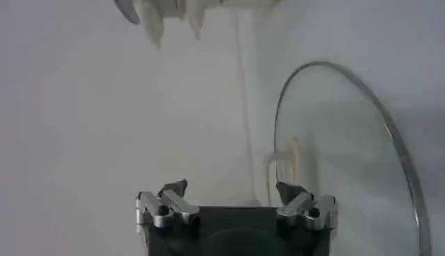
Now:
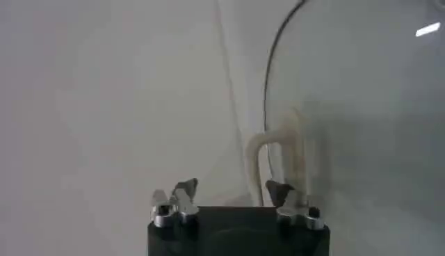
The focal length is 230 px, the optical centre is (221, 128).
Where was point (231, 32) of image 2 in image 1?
[249, 62]
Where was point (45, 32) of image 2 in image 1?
[95, 52]
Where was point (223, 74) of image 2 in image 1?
[239, 94]
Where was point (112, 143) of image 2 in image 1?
[141, 146]
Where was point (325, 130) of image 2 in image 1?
[314, 153]
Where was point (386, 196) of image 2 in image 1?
[348, 200]
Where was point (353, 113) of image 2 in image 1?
[331, 145]
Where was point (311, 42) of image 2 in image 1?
[308, 93]
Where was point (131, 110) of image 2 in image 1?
[159, 120]
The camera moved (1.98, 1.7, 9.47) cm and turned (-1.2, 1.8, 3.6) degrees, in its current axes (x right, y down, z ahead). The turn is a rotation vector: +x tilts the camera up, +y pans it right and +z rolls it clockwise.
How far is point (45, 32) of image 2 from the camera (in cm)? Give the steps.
Match in image 1: (95, 52)
Lens distortion: small
Corrected for the turn = (95, 52) rotated by (1.2, -1.8, -3.6) degrees = (80, 54)
Parallax in x = 80 − 45 = 35 px
Pixels from centre = 80 − 221 = -141 px
Depth = (focal length × move right − pixels from centre × move ahead) / parallax = (230 × 1.98 − (-141) × 9.47) / 35 = (455.4 − (-1335.27)) / 35 = 1790.67 / 35 = 51.2 cm
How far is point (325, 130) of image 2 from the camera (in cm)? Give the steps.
Match in image 1: (314, 153)
Lens distortion: small
Corrected for the turn = (314, 153) rotated by (1.2, -1.8, -3.6) degrees = (307, 142)
Parallax in x = 307 − 325 = -18 px
Pixels from centre = 307 − 221 = 86 px
Depth = (focal length × move right − pixels from centre × move ahead) / parallax = (230 × 1.98 − 86 × 9.47) / (-18) = (455.4 − 814.42) / (-18) = -359.02 / (-18) = 19.9 cm
